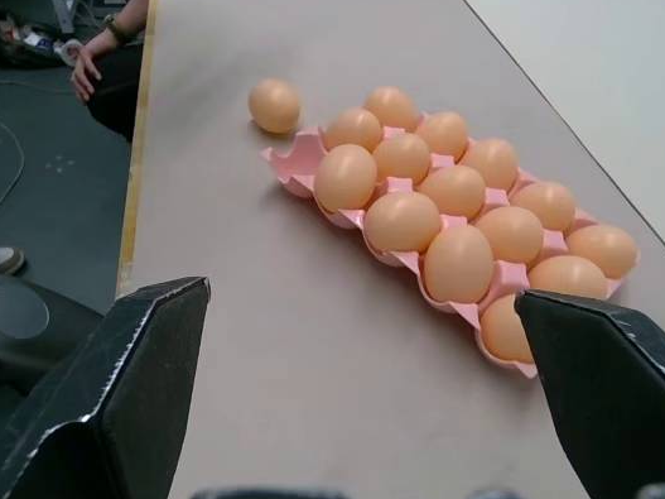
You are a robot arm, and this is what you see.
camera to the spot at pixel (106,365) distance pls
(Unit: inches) 2.4
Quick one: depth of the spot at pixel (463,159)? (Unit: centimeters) 36.2
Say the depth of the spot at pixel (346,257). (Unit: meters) 0.328
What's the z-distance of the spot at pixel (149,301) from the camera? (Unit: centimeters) 7.4
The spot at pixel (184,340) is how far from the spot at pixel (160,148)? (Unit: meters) 0.332
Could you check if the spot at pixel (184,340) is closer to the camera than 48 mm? No
